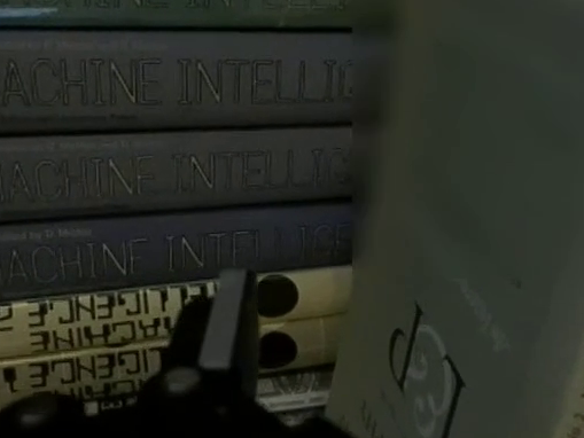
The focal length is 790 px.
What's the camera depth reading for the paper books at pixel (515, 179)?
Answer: 23.5 centimeters
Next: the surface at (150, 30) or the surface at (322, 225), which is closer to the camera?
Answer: The surface at (150, 30)
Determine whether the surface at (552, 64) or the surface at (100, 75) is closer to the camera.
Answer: The surface at (552, 64)
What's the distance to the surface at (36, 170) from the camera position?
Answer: 33.6 centimeters
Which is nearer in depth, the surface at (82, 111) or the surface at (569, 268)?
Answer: The surface at (569, 268)
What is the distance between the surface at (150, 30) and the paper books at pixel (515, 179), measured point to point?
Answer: 16.5 centimeters
